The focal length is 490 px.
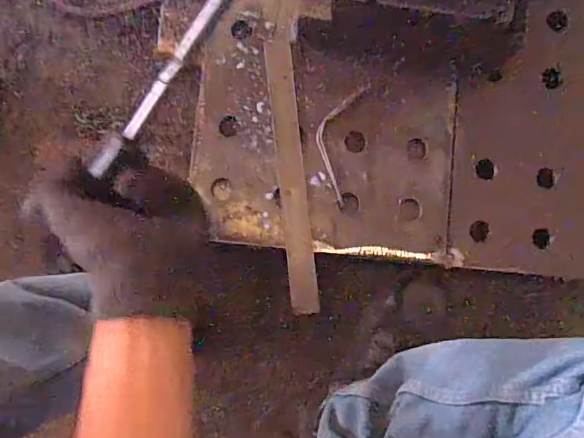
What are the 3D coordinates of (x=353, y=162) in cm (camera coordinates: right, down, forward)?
(7.3, -6.6, 58.5)

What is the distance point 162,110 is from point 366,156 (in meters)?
0.244

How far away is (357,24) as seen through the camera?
57.7 centimetres

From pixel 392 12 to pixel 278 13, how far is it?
134 mm

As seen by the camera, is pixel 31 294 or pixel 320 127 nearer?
pixel 31 294

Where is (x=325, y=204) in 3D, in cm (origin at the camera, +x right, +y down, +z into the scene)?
(3.9, -1.7, 58.0)

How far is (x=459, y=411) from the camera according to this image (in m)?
0.426

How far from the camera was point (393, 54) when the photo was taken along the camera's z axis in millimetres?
580

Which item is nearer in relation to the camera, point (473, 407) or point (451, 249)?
point (473, 407)

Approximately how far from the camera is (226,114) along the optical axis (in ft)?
1.914

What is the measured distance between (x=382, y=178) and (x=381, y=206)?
3.3 cm

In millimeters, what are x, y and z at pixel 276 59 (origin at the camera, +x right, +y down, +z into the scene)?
(-18, -190, 588)

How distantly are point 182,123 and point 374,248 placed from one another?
267 millimetres

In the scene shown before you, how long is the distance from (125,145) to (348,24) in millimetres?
291

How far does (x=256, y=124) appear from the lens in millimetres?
584

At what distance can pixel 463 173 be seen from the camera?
588 millimetres

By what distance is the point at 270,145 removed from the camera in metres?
0.580

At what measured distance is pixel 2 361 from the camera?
1.261 feet

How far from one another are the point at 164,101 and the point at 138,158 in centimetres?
7.5

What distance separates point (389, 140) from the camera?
1.932 ft
